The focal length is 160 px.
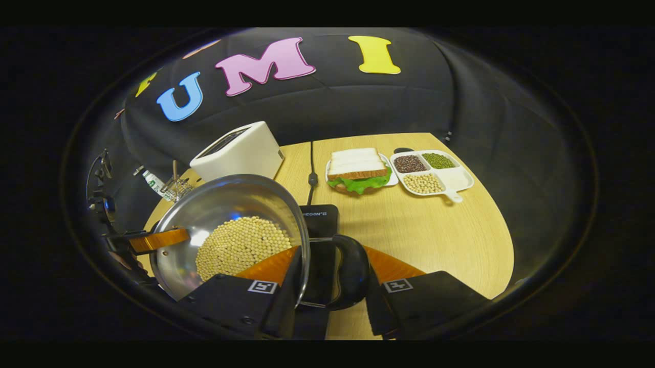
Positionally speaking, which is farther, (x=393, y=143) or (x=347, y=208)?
(x=393, y=143)

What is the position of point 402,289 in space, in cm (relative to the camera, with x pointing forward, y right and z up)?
(5.8, 3.9, -5.5)

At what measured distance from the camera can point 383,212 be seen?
213 millimetres

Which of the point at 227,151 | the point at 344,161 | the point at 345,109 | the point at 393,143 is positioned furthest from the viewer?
the point at 345,109

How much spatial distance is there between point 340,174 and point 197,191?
0.25 metres

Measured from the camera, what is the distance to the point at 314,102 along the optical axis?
44.1 cm

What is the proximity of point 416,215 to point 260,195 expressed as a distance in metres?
0.22

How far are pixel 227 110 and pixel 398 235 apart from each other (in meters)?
0.73

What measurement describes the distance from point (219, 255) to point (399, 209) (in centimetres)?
28.0

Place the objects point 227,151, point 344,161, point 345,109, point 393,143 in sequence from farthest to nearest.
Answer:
point 345,109 → point 393,143 → point 344,161 → point 227,151

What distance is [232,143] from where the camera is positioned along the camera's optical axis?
213 millimetres

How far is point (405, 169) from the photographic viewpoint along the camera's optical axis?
25.8 centimetres

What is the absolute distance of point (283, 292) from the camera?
67mm

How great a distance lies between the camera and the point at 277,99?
0.42 meters

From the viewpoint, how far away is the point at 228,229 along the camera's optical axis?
0.660 feet

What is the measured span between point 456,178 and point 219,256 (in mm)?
439

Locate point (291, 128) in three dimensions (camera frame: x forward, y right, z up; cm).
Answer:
(53.6, -14.2, 30.3)

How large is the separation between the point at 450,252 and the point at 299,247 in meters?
0.20

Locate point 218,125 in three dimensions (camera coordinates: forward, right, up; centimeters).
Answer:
(48.0, -50.0, 36.8)

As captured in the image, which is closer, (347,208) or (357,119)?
(347,208)

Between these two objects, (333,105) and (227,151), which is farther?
(333,105)

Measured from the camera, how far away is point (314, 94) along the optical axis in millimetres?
411

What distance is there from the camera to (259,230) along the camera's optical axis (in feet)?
0.64
